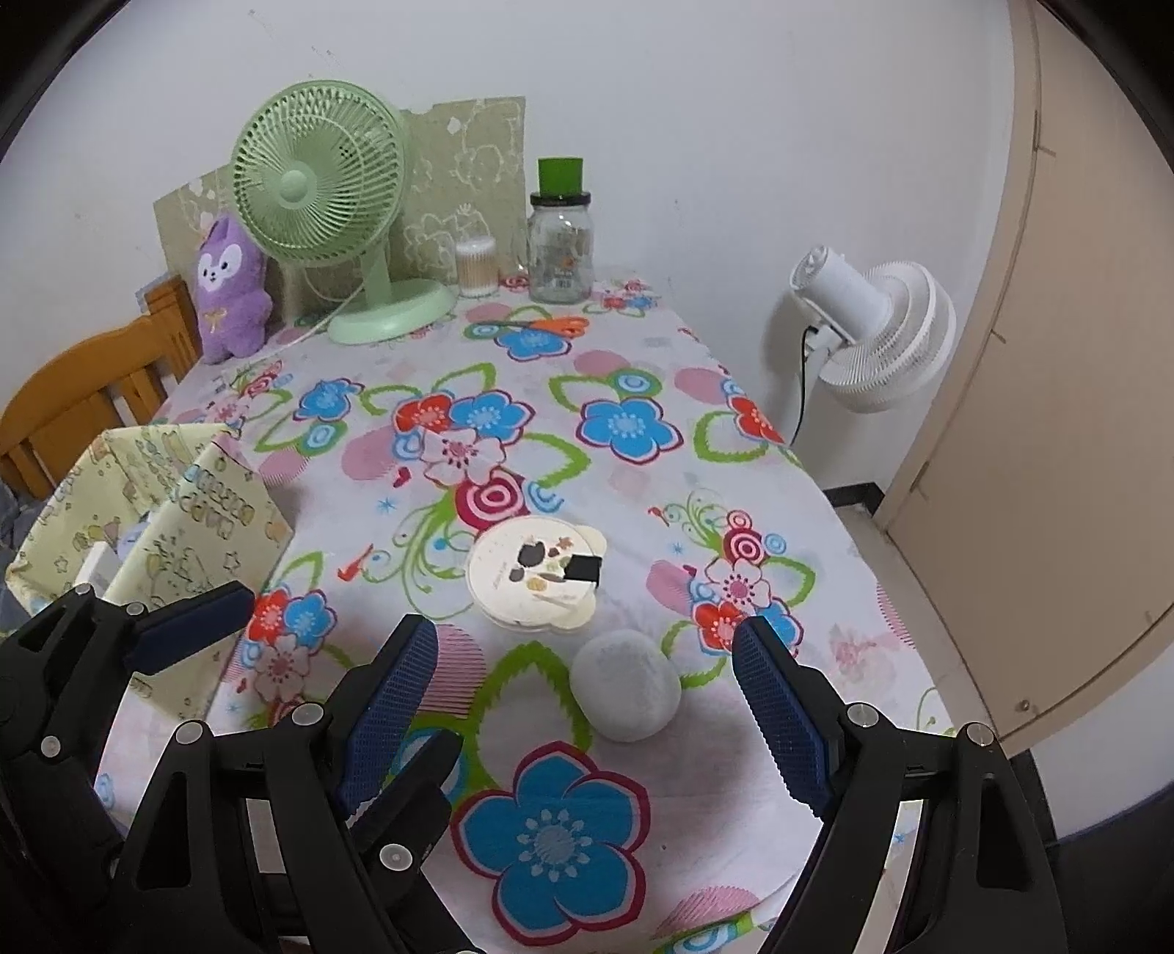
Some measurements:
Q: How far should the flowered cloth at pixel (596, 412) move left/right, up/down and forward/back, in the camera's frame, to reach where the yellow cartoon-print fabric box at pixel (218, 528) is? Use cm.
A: left 21.3, then down 8.7, then back 16.8
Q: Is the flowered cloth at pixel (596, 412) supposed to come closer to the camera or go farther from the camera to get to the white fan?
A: farther
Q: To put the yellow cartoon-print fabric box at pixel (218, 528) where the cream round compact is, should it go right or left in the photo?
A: right
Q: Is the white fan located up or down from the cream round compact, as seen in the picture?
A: up
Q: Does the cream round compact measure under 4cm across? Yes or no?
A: No.
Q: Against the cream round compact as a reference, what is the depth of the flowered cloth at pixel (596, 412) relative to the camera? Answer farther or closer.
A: farther
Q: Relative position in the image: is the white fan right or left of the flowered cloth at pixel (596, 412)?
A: right
